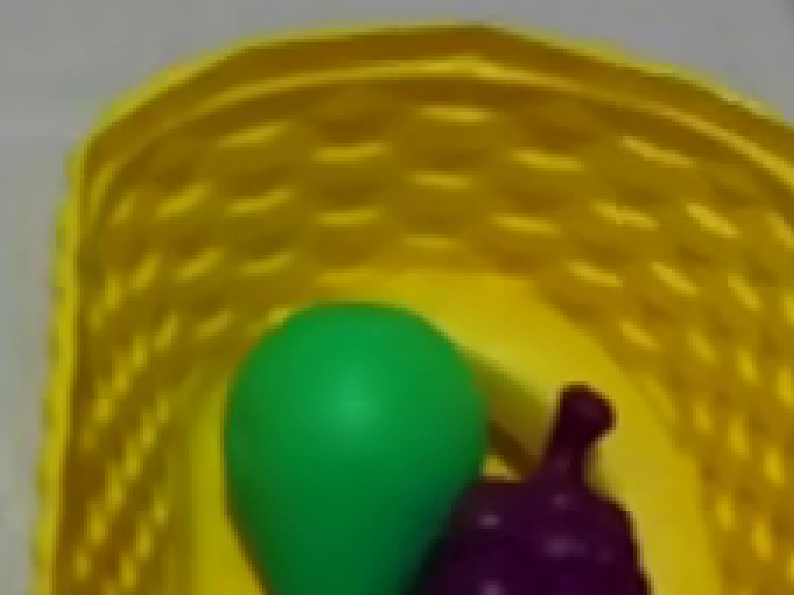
### Determine whether the pear is narrower than 8 centimeters.
yes

### Give an estimate of the distance between the pear at x=344, y=470 and the yellow basket at x=138, y=365. Measure in centimetres. Just the number.
5.4

### Looking at this photo, what's the depth of the yellow basket? Measure in centimetres. Just the number.
31.5

### Range to the pear? Measure in centimetres. Just the number.
30.6

